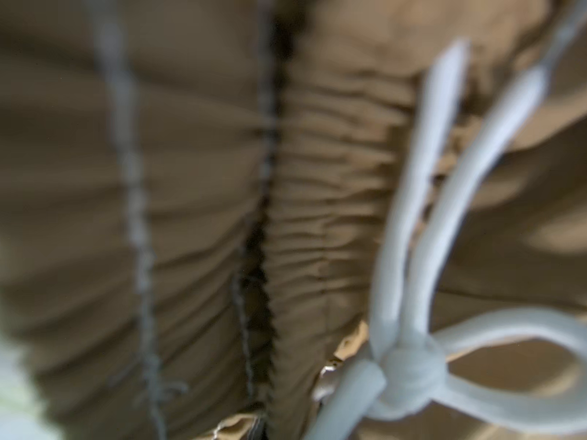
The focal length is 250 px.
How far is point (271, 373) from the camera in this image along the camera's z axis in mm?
83

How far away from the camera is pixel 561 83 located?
0.058m

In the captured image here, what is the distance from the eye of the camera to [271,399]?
0.255 ft

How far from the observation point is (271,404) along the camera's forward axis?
0.078 meters

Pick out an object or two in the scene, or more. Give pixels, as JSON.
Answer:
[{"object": "knotted white cord", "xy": [409, 365]}]

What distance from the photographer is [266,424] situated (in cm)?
7.6

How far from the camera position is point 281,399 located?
0.076 m
